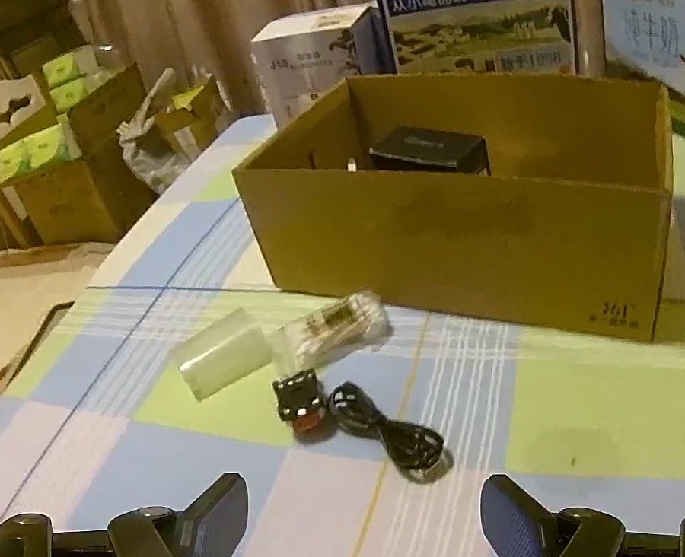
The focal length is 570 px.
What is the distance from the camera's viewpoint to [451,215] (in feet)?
1.272

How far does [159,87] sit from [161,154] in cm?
17.5

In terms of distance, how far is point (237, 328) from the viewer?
47.0 centimetres

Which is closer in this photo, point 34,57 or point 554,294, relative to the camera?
point 554,294

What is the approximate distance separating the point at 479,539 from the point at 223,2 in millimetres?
1793

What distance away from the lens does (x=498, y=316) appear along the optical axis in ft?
1.407

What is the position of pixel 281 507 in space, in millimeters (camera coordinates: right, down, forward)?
(-40, 144, 339)

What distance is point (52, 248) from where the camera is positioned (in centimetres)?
141.2

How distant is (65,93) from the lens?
1.467 m

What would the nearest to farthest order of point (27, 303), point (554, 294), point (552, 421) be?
point (552, 421) → point (554, 294) → point (27, 303)

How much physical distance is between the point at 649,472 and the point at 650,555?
10.67 inches

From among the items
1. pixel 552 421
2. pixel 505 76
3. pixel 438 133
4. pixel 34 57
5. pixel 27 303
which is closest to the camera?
pixel 552 421

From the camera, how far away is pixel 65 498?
37.7 cm

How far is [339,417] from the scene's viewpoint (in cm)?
37.8

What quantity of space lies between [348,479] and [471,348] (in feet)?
0.458

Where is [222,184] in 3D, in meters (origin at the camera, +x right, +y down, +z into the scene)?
(-0.162, -0.129, 0.754)

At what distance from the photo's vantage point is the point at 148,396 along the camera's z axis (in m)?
0.455

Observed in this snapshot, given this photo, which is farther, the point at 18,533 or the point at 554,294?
the point at 554,294

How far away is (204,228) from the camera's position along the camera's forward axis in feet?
2.186

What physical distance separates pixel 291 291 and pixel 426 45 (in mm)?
309

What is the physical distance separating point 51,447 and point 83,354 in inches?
4.76

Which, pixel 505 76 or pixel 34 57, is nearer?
pixel 505 76

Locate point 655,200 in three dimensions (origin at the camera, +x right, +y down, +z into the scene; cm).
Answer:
(18.9, -5.2, 30.8)
